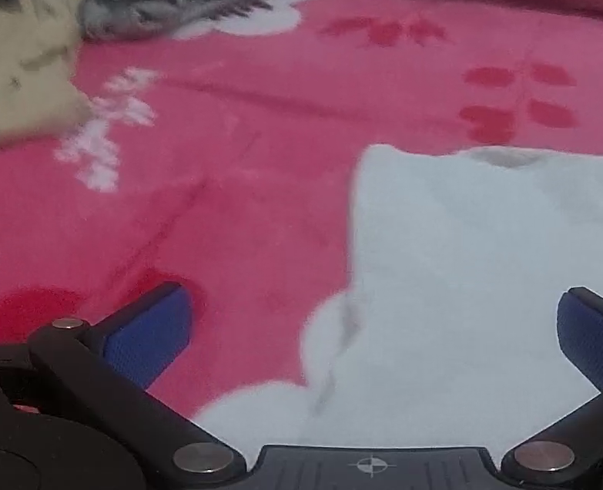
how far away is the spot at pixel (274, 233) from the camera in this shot 31.8 cm.
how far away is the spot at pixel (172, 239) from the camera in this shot 31.0 cm.
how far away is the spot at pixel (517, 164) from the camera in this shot 35.9 cm.
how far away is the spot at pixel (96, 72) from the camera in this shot 46.2 cm.
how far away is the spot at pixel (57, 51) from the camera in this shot 44.8 cm.
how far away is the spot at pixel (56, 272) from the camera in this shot 28.3 cm.
